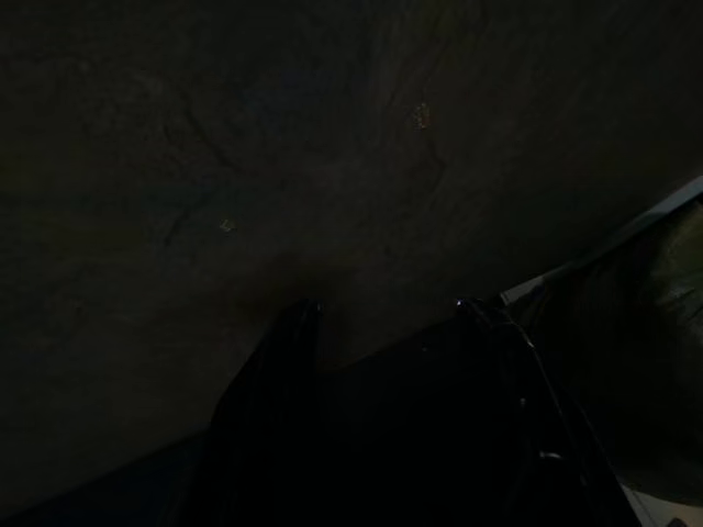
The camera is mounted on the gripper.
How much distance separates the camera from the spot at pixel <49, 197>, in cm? Depth: 15.3 centimetres.
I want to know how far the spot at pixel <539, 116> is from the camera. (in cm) It's about 26.5 centimetres away.
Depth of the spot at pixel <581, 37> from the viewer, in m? Depth: 0.210 metres.
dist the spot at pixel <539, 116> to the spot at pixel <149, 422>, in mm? Around 417 millimetres, point to point.
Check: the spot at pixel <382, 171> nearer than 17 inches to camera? Yes
